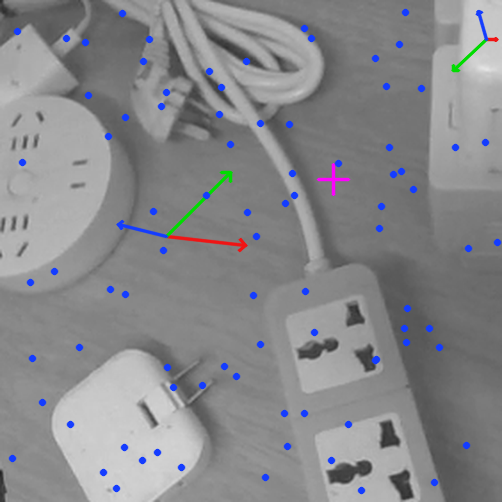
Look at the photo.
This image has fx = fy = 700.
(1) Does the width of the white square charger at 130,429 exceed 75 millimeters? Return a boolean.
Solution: false
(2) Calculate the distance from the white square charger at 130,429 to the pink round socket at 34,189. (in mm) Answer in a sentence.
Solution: The estimated distance from the pink round socket at 34,189 to the white square charger at 130,429 is 129 millimeters.
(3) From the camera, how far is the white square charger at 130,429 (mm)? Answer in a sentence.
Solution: Relative to the camera, the white square charger at 130,429 sits at a depth of 304 millimeters.
